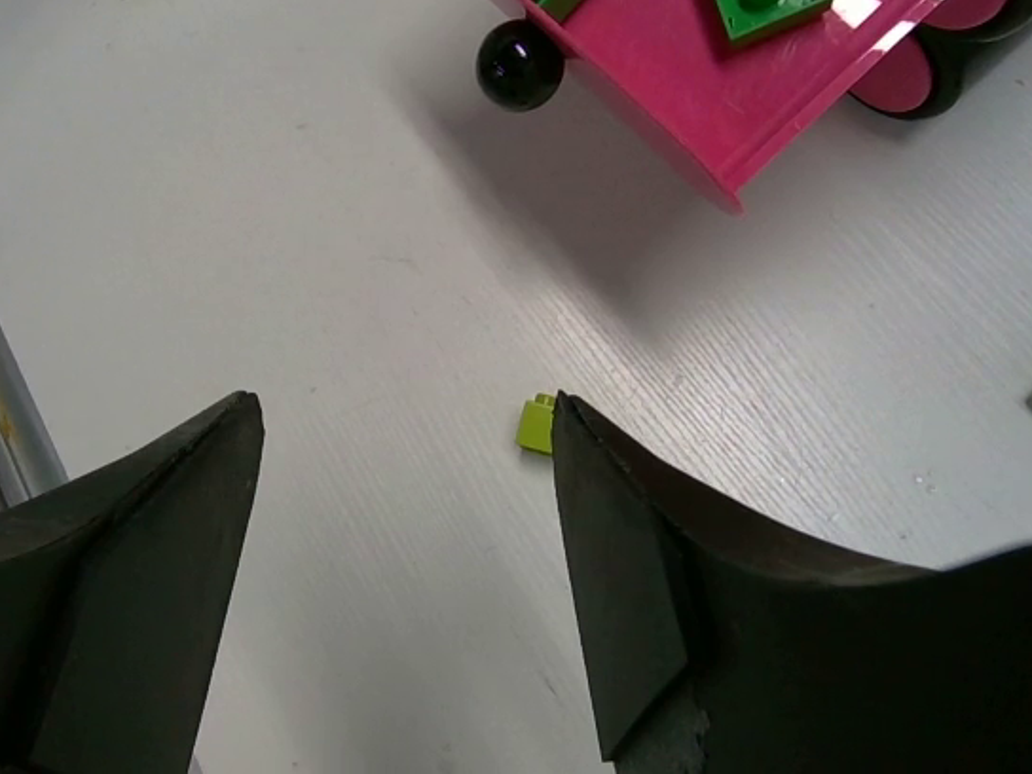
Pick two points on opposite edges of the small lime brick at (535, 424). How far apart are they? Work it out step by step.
True size ≈ 2.4 cm
Opposite edges: (534, 452), (538, 395)
Apparent size = √((538 - 534)² + (452 - 395)²) = 57 px
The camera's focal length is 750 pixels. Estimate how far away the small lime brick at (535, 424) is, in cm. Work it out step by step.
Depth = focal length × true size / apparent size = 750 × 2.4 / 57 = 31.6 cm
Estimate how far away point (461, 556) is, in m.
0.334
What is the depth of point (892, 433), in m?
0.311
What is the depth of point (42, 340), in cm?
40.1
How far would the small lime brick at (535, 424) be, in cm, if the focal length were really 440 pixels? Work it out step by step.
Depth = focal length × true size / apparent size = 440 × 2.4 / 57 = 18.5 cm
